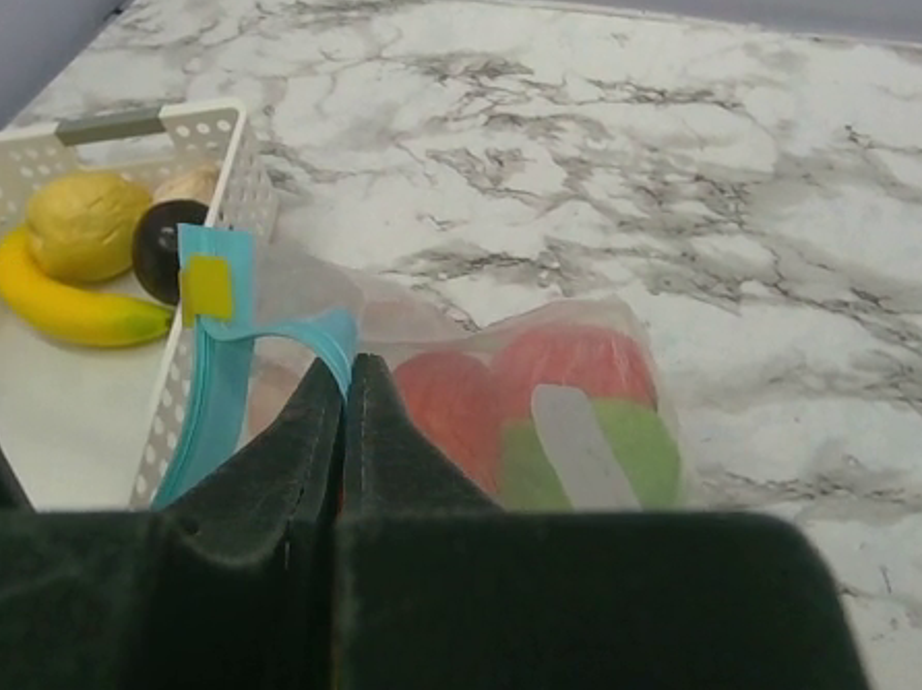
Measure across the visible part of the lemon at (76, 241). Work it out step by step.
True size ≈ 7.6 cm
Opposite edges: (63, 282), (99, 170)
Size in the image = √((99 − 63)² + (282 − 170)²) = 118 px
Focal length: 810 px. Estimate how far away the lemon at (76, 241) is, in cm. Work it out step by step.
Depth = focal length × true size / size in the image = 810 × 7.6 / 118 = 52.2 cm
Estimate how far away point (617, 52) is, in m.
0.570
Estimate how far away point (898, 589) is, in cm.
32.6
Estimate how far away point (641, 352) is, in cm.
41.9
